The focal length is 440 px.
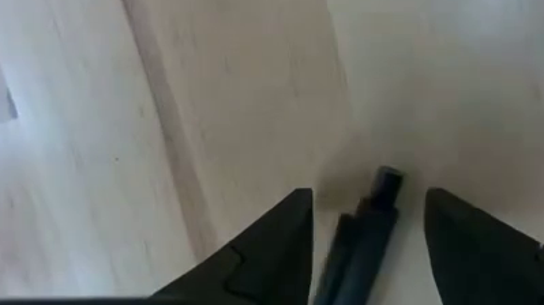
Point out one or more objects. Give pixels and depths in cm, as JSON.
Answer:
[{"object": "dark blue pen", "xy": [355, 256], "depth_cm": 10.1}]

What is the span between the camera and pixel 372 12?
0.089 meters

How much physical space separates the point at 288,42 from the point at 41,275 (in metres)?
0.095

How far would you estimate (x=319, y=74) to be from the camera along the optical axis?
0.315 feet

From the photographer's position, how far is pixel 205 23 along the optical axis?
3.96 inches

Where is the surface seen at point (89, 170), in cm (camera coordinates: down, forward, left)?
(0.4, 11.9, 4.6)

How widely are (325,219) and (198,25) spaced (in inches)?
2.10

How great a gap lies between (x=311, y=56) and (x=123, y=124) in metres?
0.050

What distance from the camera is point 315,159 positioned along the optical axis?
10.1 centimetres

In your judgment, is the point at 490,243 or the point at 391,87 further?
the point at 391,87

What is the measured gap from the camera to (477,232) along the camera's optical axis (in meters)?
0.076

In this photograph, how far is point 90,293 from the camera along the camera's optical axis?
128 millimetres

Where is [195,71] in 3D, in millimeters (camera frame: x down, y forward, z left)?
(-19, 104, 17)

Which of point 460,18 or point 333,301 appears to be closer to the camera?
point 460,18

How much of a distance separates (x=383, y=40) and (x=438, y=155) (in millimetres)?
28

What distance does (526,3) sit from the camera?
8.0cm

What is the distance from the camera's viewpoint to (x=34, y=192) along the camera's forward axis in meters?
0.125

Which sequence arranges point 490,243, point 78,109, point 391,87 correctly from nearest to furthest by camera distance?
point 490,243 < point 391,87 < point 78,109
